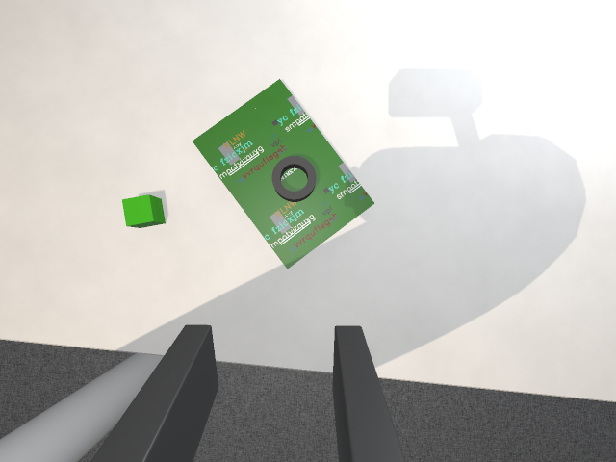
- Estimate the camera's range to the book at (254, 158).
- roughly 37.1 cm
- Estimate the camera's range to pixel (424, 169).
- roughly 38.7 cm
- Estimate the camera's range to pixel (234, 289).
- roughly 37.3 cm
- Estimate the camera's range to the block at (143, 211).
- roughly 34.5 cm
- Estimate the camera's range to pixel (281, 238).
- roughly 36.7 cm
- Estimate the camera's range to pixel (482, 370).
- roughly 37.4 cm
